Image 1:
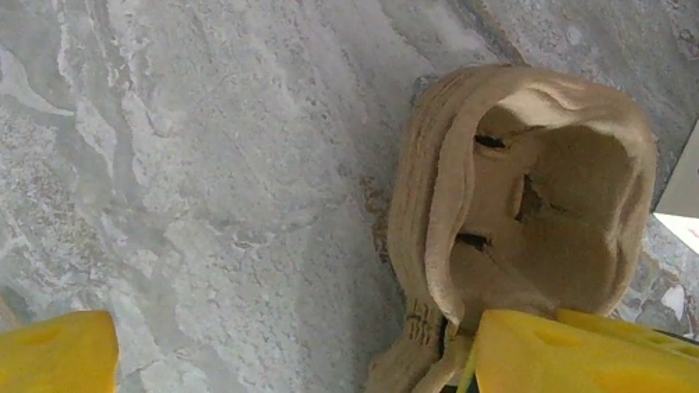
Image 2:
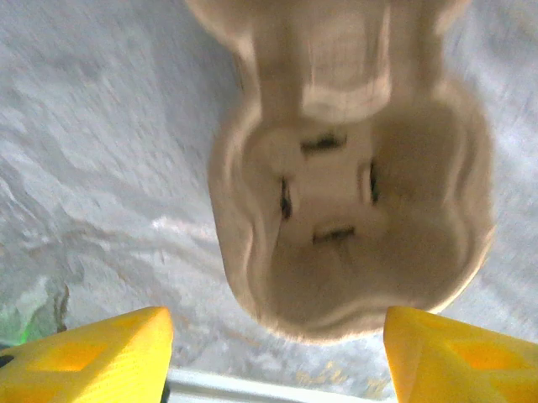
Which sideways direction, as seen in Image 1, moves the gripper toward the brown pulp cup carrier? Right
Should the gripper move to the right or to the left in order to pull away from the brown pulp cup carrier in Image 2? Left
